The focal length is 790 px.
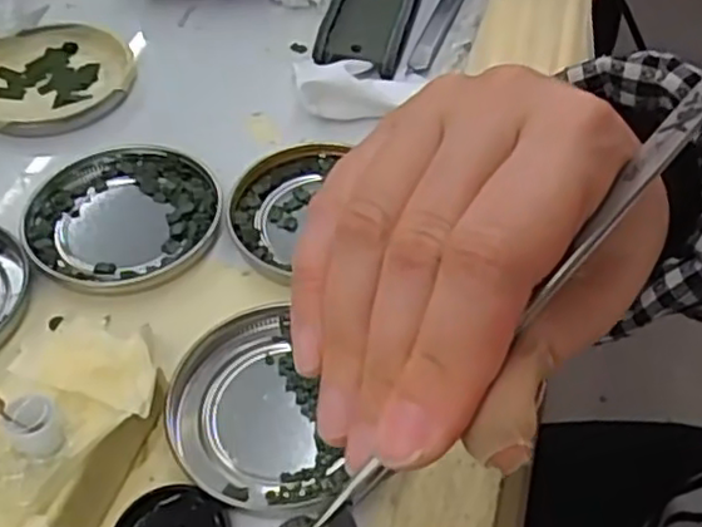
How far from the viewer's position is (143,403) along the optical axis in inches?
10.09

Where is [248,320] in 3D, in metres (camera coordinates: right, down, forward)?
(-0.038, 0.021, 0.308)

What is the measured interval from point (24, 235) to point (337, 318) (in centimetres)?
20.6

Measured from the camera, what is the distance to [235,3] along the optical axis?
46.3cm

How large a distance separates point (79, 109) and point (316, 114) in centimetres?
11.5

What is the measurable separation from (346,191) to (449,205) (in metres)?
0.033

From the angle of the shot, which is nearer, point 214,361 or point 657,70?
point 657,70

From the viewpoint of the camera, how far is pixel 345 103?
1.266 ft

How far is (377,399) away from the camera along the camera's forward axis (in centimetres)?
16.7

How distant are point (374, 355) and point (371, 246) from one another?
0.075ft

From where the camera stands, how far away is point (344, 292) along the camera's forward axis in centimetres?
17.5

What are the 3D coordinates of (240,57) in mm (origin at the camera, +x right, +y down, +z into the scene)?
(-60, -113, 432)

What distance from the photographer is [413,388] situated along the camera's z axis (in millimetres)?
156

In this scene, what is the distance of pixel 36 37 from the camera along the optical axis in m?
0.426

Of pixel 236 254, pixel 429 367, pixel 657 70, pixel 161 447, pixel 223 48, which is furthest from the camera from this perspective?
pixel 223 48

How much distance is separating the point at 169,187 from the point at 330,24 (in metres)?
0.127

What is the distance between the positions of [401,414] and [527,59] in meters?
0.324

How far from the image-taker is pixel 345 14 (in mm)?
421

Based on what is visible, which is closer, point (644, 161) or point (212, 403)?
point (644, 161)

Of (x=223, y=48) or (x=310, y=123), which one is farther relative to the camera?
(x=223, y=48)

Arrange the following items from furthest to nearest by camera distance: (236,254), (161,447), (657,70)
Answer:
(236,254), (161,447), (657,70)

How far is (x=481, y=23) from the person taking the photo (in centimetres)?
44.1

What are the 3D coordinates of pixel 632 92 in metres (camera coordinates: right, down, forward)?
(0.089, -0.054, 0.242)
